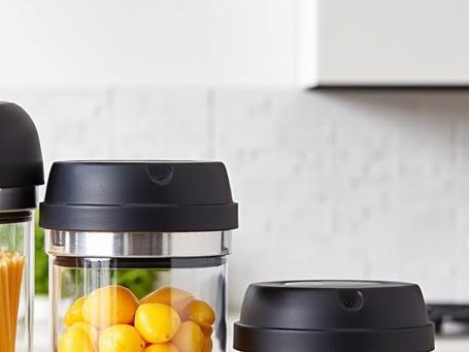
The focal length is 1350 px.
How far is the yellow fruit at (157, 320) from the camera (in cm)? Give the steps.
Opposite edges: (134, 323), (180, 323)
Actual size ≈ 3.1 cm
Size in pixels = 180 - 134 = 46 px
Depth = focal length * actual size / size in pixels = 1350 * 3.1 / 46 = 91.0 cm
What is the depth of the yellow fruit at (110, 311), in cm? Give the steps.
Opposite edges: (82, 308), (137, 308)
Actual size ≈ 3.7 cm
Size in pixels = 137 - 82 = 55 px
Depth = focal length * actual size / size in pixels = 1350 * 3.7 / 55 = 90.8 cm
